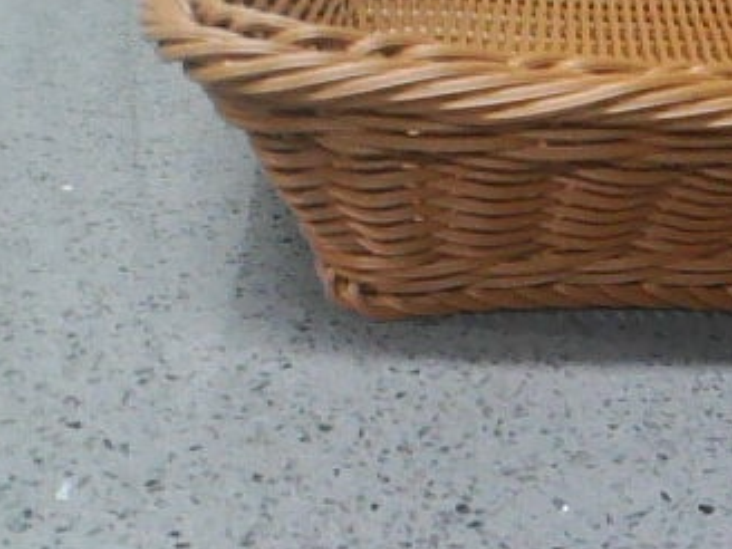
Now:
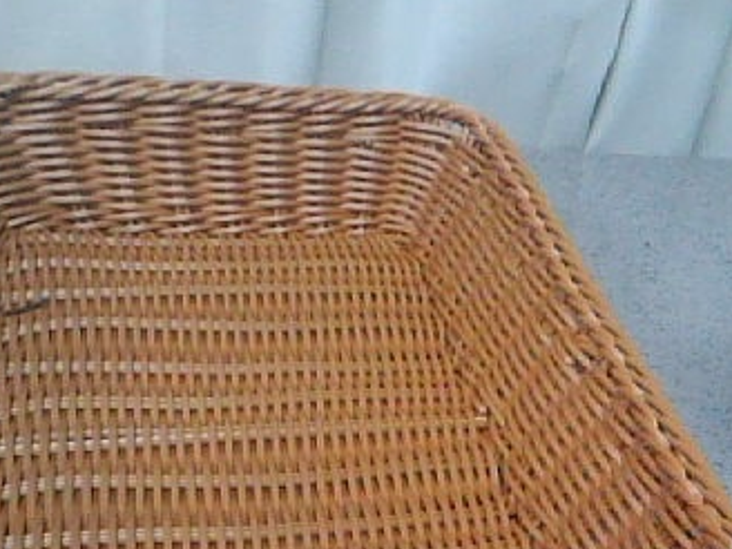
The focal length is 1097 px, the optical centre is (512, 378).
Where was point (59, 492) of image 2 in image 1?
hidden
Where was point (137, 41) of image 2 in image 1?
out of view
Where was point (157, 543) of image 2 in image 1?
hidden
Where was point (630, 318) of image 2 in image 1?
out of view
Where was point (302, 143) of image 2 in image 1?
out of view
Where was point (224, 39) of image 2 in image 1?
out of view
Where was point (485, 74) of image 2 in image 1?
out of view
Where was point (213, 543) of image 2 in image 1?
hidden
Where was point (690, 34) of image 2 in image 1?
out of view
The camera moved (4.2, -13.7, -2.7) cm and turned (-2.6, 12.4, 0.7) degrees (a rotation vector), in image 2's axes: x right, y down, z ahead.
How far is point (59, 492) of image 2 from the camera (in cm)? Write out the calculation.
In image 1: hidden, so can't triangulate
Depth ≈ 33.9 cm
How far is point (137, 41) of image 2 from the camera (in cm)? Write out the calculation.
In image 1: out of view, so can't triangulate
Depth ≈ 55.4 cm
